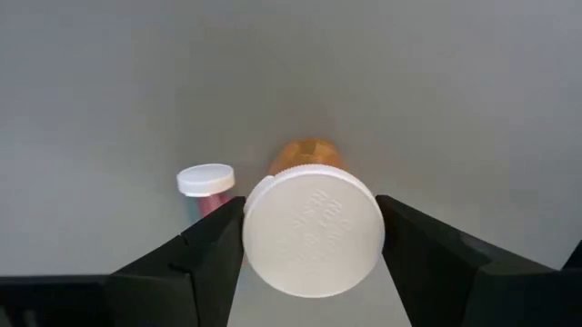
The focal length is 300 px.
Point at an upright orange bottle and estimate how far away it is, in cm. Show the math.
Position in the image: (311, 228)
Opposite edges: (253, 268), (362, 182)
Span in pixels = sqrt((362 - 253)^2 + (268 - 182)^2) = 139 px
Real span: about 4.1 cm
Distance = focal length * real span / span in pixels = 300 * 4.1 / 139 = 8.8 cm
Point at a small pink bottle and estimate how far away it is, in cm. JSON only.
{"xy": [206, 185], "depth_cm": 13.8}
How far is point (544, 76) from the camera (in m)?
0.13
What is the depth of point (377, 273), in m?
0.16
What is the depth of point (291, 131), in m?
0.14
